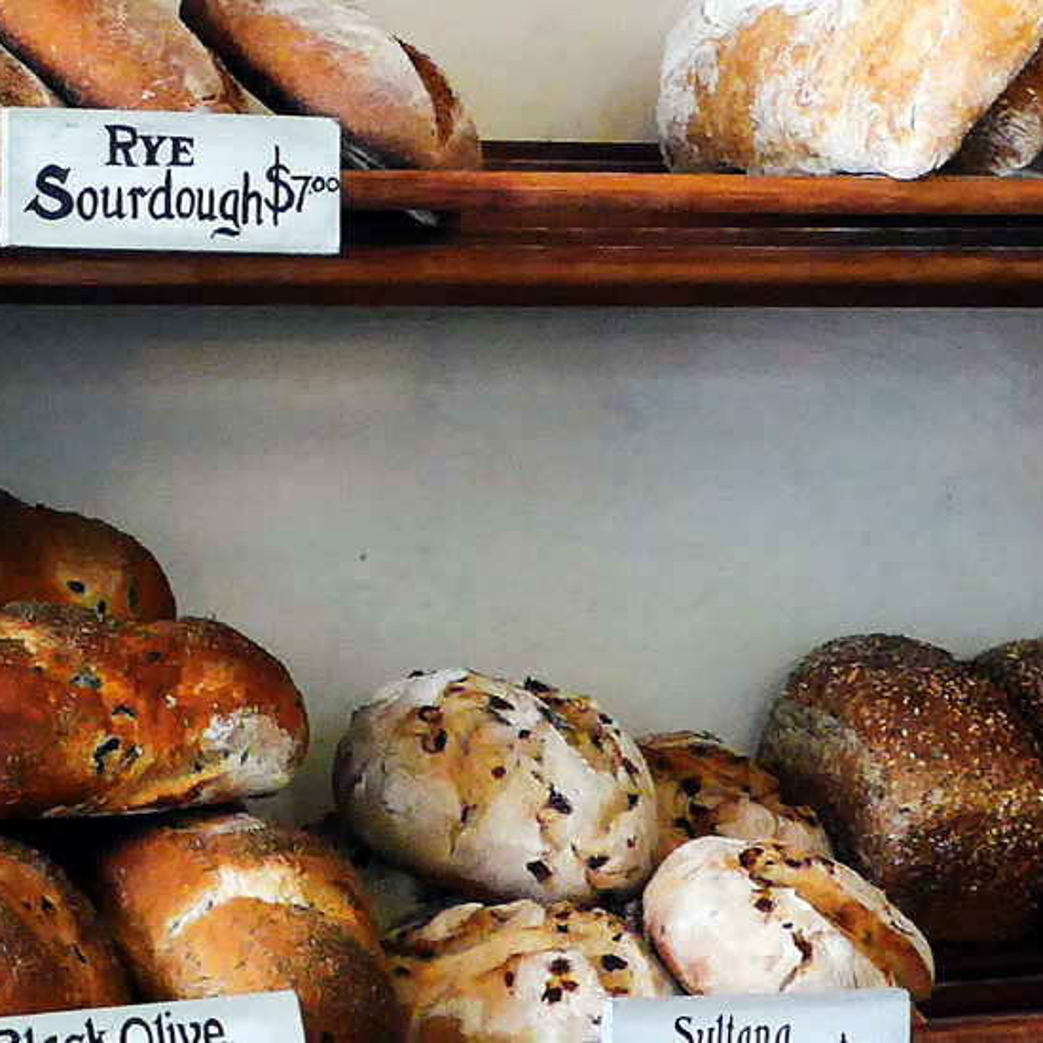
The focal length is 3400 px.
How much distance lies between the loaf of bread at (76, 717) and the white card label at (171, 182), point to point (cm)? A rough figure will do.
Going straight from the loaf of bread at (76, 717) to the white card label at (171, 182) covers 29 cm.
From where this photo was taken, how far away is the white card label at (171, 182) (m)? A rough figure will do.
The depth of the white card label at (171, 182) is 1.79 m.
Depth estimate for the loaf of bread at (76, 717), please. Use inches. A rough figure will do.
Looking through the camera, the loaf of bread at (76, 717) is about 72 in away.
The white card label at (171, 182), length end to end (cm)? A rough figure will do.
The true length of the white card label at (171, 182), not its pixel size, is 18 cm.
